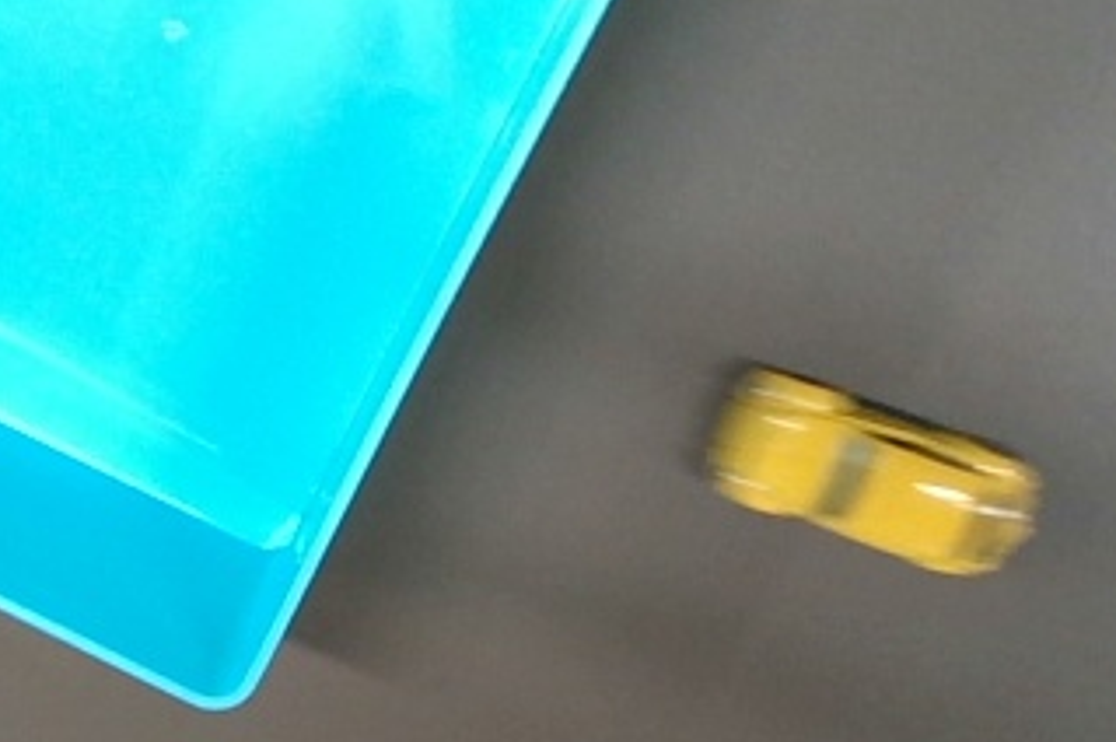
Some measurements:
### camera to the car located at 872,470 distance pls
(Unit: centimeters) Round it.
approximately 45 centimeters

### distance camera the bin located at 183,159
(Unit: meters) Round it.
approximately 0.46 meters

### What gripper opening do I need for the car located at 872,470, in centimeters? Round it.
approximately 5 centimeters

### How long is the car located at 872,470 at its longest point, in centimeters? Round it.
approximately 11 centimeters

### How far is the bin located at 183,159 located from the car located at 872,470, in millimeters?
approximately 253 millimeters

